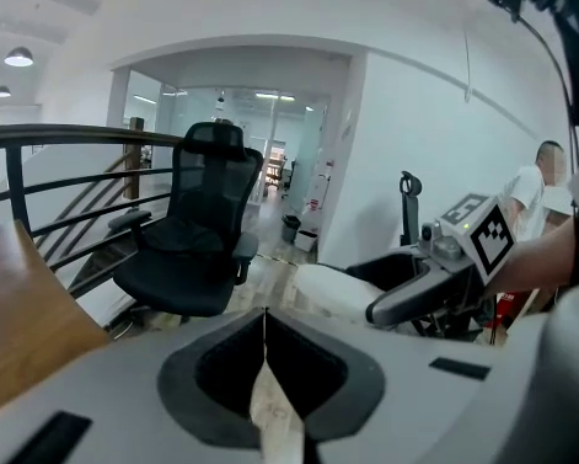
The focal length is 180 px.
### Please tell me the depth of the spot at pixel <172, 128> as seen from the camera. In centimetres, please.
338.0 cm

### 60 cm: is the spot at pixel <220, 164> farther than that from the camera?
yes

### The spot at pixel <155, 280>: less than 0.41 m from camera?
no

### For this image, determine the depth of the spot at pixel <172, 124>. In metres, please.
3.353 m

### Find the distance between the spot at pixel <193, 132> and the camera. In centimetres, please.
81.1 cm

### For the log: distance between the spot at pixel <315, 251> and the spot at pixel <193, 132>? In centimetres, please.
185.6 cm

